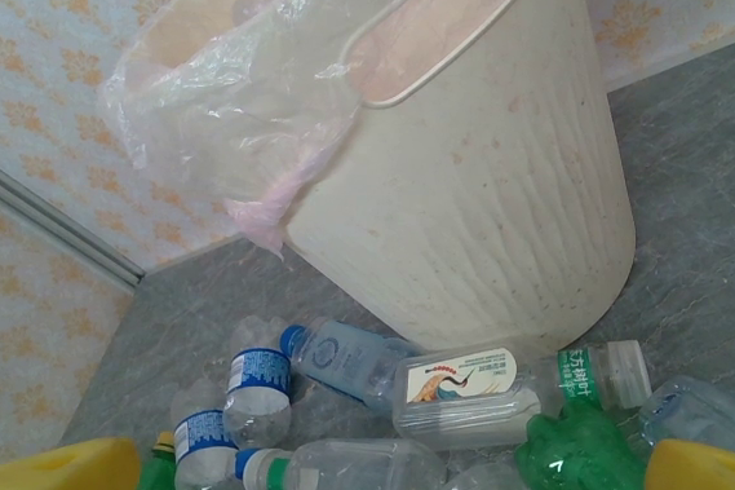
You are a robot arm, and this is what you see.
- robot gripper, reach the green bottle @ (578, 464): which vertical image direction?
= down
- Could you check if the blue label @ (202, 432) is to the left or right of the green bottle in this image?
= left
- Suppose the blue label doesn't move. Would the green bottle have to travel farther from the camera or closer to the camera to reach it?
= farther
